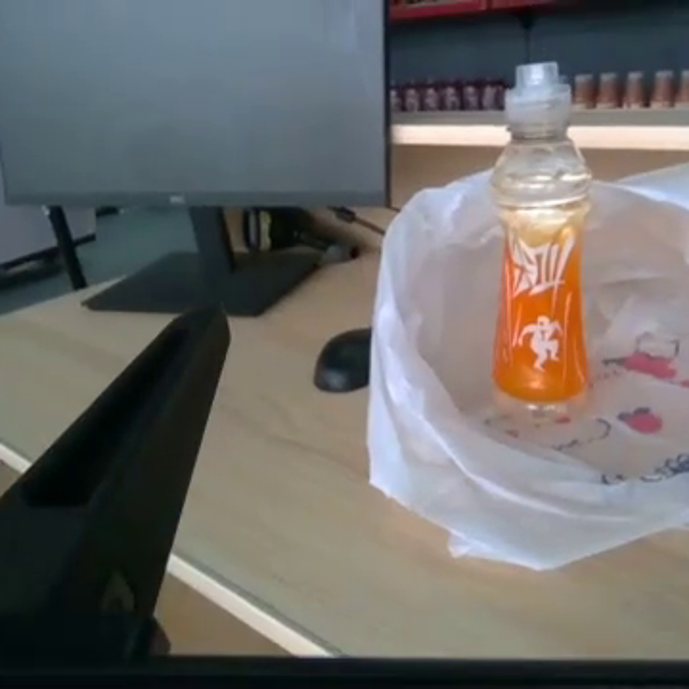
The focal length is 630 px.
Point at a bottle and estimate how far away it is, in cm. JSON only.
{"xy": [540, 173], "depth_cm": 39.6}
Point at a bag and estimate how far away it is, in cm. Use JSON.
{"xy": [540, 490], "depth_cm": 36.3}
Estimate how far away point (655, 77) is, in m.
2.004
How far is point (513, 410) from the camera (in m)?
0.466
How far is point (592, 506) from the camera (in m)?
0.348
